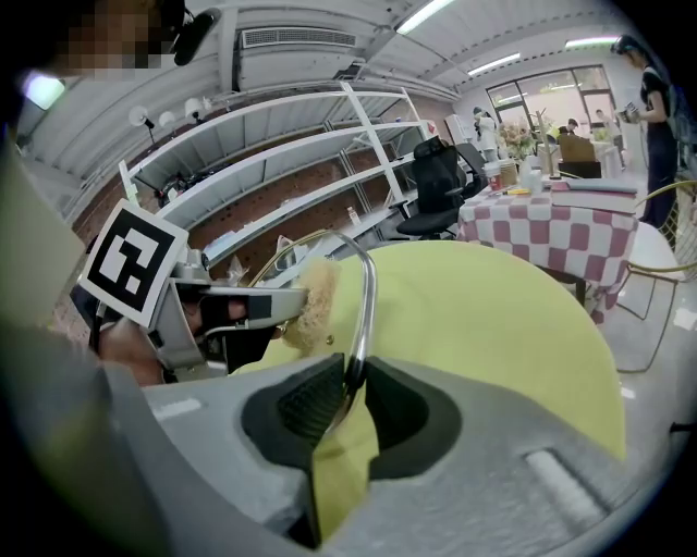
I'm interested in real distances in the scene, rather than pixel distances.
est. distance the spot at pixel (297, 229) to the spot at pixel (341, 192) = 72.2 cm
the spot at pixel (277, 214) range from camera = 105.4 cm
the spot at pixel (453, 130) range from camera = 304.8 cm
range delta the spot at pixel (297, 229) minus the spot at pixel (223, 350) = 162.4 cm
nearest pick (the spot at pixel (326, 318), the spot at pixel (341, 192)) = the spot at pixel (326, 318)
3D dist the spot at pixel (461, 323) to the spot at pixel (326, 318) = 14.3 cm
the spot at pixel (461, 323) distance from lens = 15.3 cm
direct distance the spot at pixel (453, 130)–the spot at pixel (277, 214) = 489.4 cm
